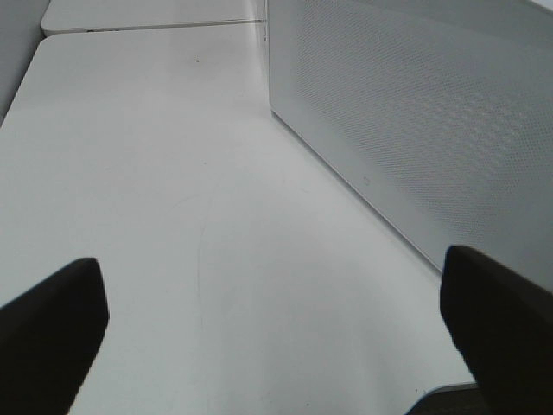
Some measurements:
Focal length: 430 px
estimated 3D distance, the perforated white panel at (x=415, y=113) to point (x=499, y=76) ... 8 cm
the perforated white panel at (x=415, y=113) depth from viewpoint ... 33 cm
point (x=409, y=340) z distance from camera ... 36 cm
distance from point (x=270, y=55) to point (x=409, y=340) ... 33 cm
